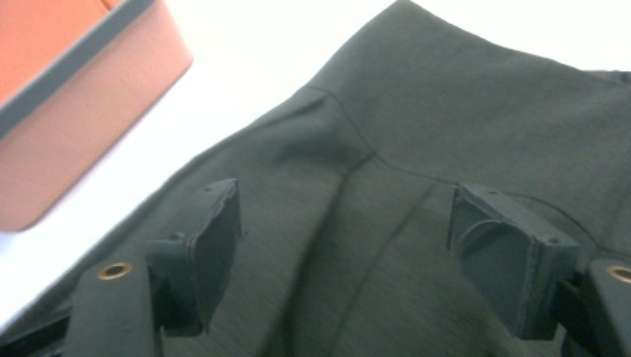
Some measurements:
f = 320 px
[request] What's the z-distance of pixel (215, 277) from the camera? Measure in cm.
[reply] Around 7.8 centimetres.
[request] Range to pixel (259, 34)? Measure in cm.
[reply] Around 35.0 centimetres.
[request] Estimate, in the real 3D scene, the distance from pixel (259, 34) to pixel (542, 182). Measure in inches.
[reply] Around 11.8 inches.
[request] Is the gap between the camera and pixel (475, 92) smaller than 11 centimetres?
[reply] No.
